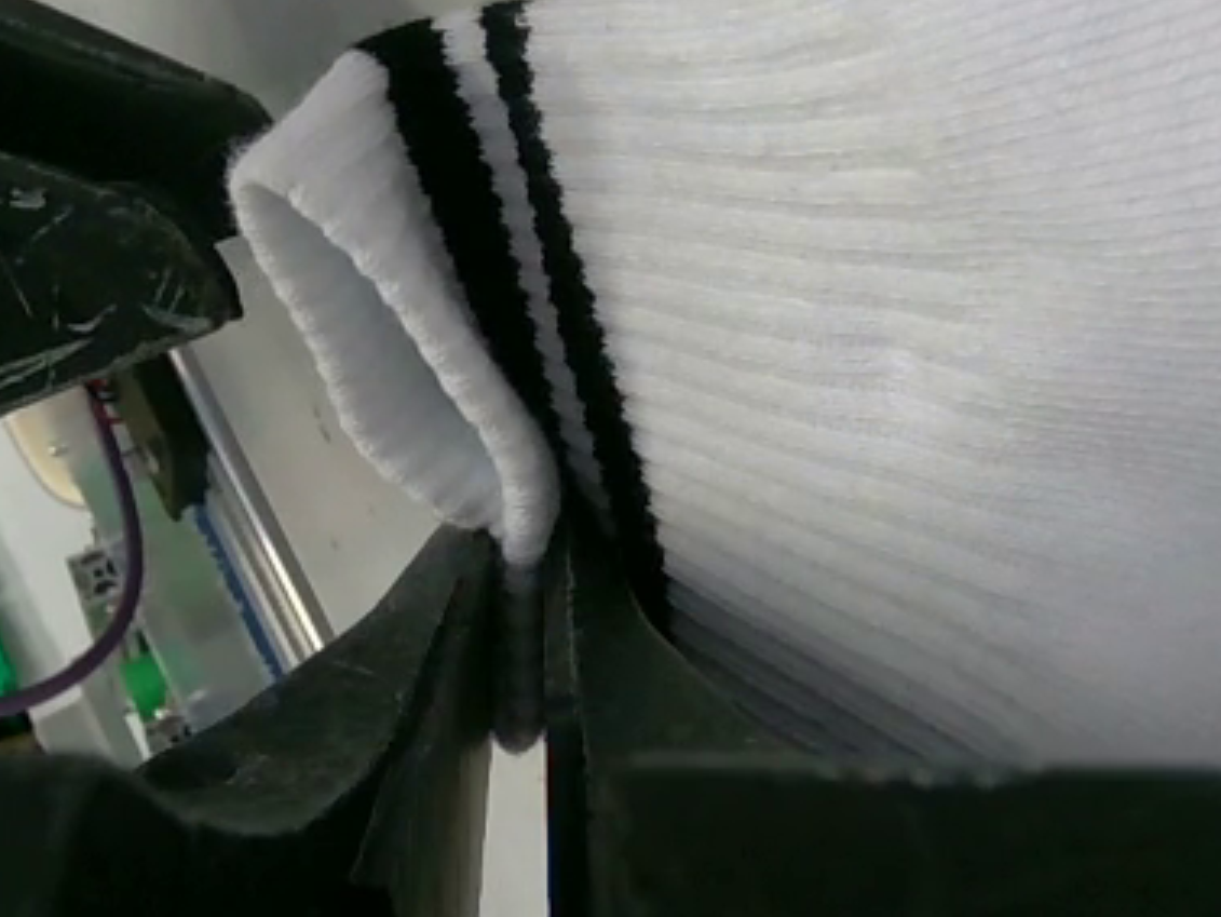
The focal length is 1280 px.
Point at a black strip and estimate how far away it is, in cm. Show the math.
Location: (442, 144)
Edge pixels: (398, 30), (556, 424)
Size in the image = √((556 - 398)² + (424 - 30)²) = 424 px
Real size ≈ 4.2 cm
Distance from the camera = focal length · real size / size in the image = 1280 · 4.2 / 424 = 12.7 cm
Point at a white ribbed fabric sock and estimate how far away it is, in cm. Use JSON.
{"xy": [1034, 296], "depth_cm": 7.7}
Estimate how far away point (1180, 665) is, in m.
0.079
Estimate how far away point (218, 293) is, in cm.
11.8
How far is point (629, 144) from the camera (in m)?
0.105
